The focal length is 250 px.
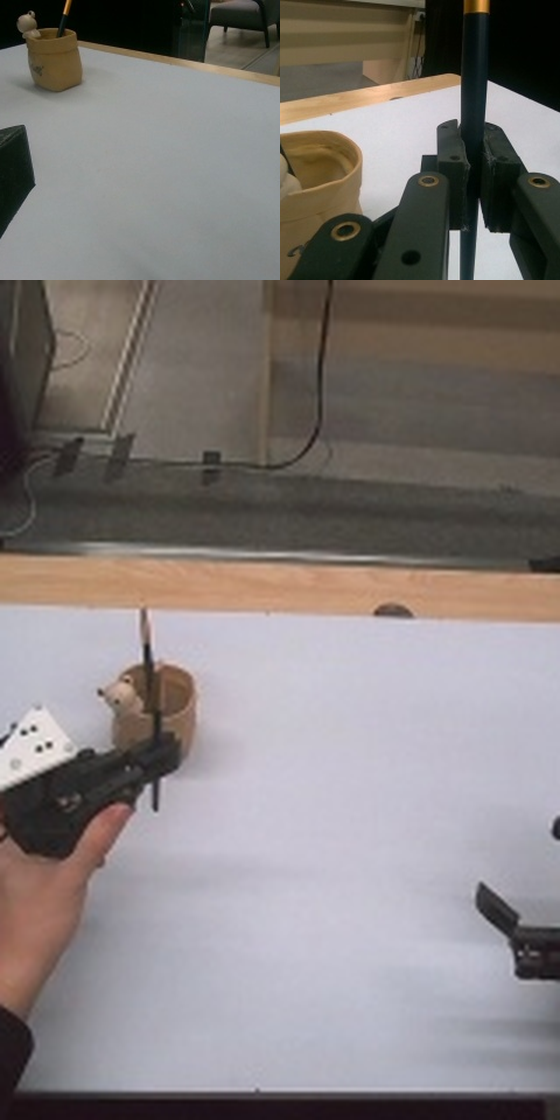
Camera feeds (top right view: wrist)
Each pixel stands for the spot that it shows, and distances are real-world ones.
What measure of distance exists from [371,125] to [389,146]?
0.179 feet

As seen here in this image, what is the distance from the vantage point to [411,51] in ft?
6.031

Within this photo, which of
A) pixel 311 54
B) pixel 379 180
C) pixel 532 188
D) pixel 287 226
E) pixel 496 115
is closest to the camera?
pixel 532 188

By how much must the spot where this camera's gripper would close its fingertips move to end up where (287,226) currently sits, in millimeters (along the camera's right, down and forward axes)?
(-95, 42, 39)

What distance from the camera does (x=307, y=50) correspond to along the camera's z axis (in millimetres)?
1454

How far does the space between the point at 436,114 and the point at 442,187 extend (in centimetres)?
35.3

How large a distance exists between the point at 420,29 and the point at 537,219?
189.2cm

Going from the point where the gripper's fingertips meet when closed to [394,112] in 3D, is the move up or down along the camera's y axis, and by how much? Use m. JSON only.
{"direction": "up", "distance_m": 0.051}

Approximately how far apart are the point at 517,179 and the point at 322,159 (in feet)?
0.549

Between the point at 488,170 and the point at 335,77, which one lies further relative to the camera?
the point at 335,77

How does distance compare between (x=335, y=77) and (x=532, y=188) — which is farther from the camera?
(x=335, y=77)

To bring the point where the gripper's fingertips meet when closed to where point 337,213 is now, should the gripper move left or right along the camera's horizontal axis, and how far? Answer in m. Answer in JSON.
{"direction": "left", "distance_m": 0.072}

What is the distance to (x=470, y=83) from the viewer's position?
0.284ft

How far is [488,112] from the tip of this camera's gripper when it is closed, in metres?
0.362

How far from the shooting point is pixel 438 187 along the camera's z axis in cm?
7.1

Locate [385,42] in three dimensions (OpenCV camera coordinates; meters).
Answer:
(-0.226, -0.654, 1.722)

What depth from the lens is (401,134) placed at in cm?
35.4

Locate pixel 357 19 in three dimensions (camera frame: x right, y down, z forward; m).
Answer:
(-0.365, -0.715, 1.530)

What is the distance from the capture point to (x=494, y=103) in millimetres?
494

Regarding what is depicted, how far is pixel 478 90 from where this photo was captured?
0.285 ft

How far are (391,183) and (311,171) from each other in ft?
0.280

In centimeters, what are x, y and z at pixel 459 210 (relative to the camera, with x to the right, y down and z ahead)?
(1.3, 2.3, 8.1)

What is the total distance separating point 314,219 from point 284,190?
2.9 cm

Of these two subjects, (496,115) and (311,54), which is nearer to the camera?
(496,115)

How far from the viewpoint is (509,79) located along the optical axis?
1229 mm

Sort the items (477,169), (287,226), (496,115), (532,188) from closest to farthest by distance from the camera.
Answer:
(532,188), (477,169), (287,226), (496,115)

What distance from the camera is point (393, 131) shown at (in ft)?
1.171
